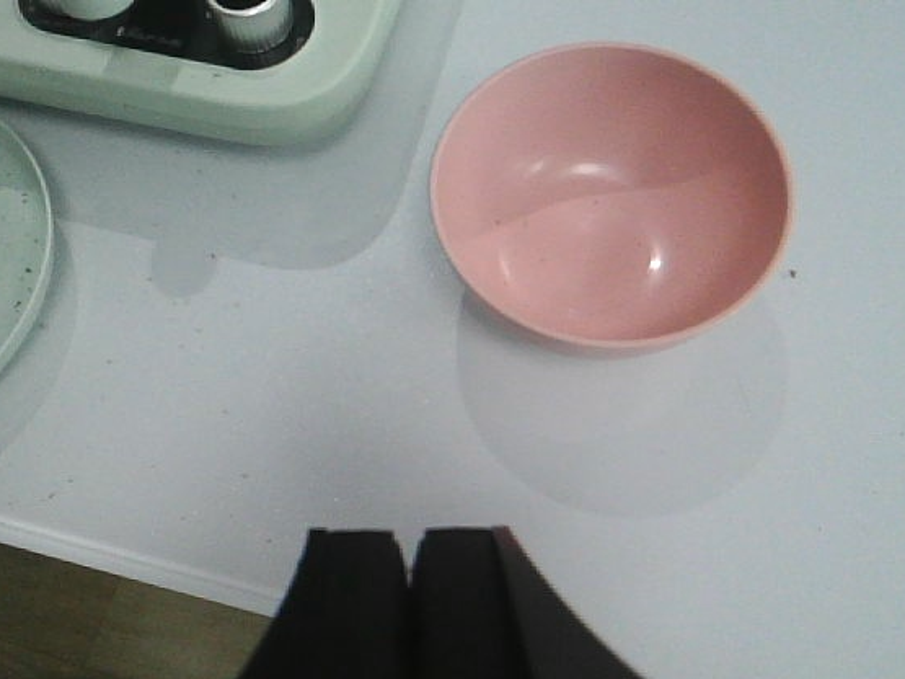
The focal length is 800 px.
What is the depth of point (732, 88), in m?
0.315
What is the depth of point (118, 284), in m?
0.371
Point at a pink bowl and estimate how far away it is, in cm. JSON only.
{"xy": [612, 193], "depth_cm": 35.7}
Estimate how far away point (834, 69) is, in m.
0.391
